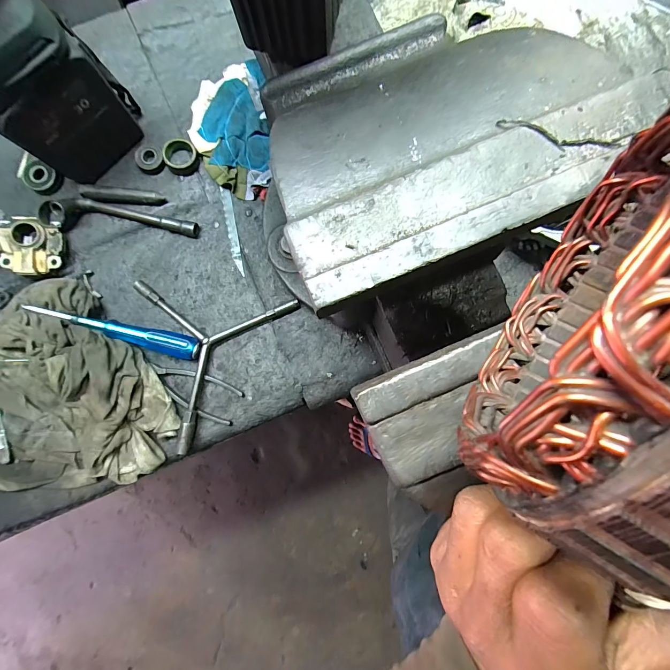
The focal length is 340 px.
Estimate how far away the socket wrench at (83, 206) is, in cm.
41.3
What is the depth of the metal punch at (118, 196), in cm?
42.4
